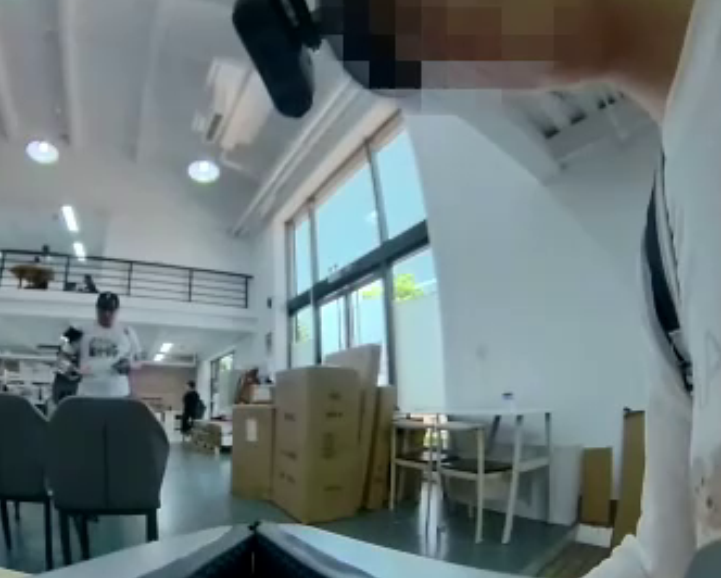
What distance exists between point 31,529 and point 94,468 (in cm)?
118.2

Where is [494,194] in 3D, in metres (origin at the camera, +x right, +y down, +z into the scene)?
(1.231, -0.868, 3.166)

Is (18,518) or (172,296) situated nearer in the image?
(18,518)

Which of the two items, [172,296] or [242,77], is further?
[172,296]

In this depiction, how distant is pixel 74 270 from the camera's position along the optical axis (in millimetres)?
4528

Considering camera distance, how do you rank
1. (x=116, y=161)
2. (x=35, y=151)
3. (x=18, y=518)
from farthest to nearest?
(x=116, y=161) → (x=35, y=151) → (x=18, y=518)

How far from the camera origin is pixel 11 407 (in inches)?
24.20

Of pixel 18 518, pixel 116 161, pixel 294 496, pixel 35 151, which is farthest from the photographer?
pixel 116 161

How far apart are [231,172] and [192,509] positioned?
6.32m

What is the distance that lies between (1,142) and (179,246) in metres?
4.43

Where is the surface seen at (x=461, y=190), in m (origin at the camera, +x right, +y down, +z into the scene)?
(1.010, -0.974, 3.438)

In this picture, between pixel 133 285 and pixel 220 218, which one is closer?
pixel 133 285

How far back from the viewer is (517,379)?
107.31 inches

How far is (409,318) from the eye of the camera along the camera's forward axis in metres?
4.20

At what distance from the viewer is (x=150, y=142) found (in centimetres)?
516.2

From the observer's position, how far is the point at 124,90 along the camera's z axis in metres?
4.14

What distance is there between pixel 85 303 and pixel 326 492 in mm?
5036

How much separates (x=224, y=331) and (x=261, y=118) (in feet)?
12.39

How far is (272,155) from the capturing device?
18.962 feet

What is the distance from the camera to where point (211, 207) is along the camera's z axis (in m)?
6.34

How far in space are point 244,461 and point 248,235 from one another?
5246mm

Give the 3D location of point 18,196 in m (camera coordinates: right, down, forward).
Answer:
(-6.170, -2.256, 4.120)

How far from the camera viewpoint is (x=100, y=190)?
199.68 inches
